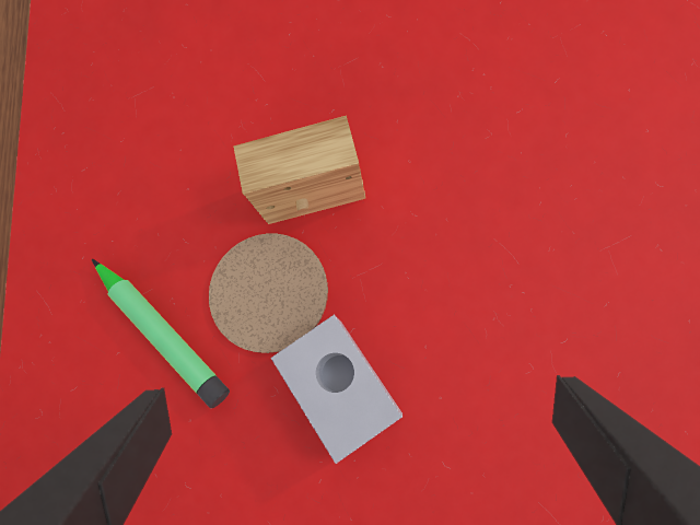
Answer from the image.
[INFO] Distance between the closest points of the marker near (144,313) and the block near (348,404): 4.1 cm
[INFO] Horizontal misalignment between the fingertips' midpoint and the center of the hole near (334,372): 3.4 cm
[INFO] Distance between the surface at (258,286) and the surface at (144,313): 8.1 cm
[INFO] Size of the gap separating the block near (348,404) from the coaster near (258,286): 0.5 cm
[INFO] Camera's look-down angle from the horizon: 75 degrees
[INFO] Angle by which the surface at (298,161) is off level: 0 degrees
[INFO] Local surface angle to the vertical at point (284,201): 0 degrees
